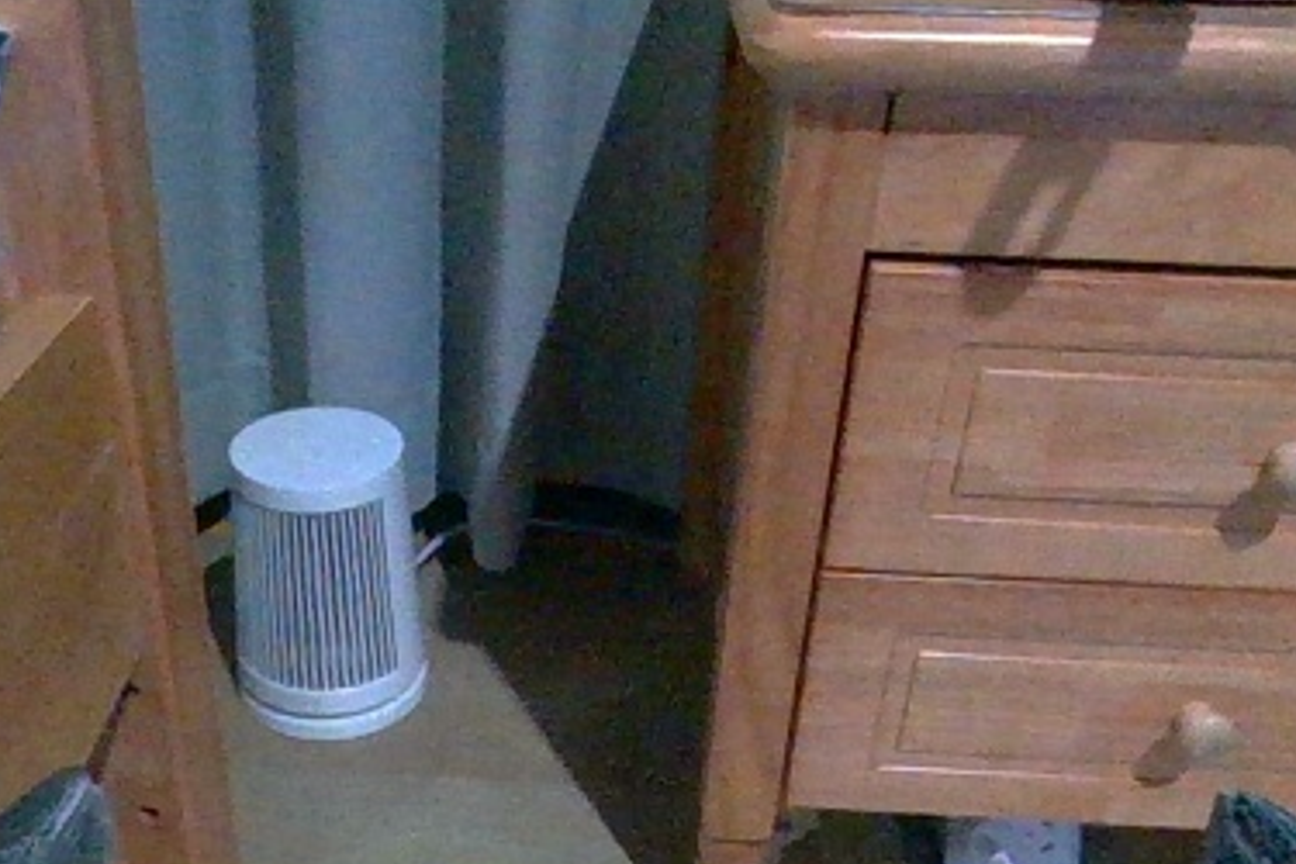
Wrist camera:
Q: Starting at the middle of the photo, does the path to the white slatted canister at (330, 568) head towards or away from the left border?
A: towards
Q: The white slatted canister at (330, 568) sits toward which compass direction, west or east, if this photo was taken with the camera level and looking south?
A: east
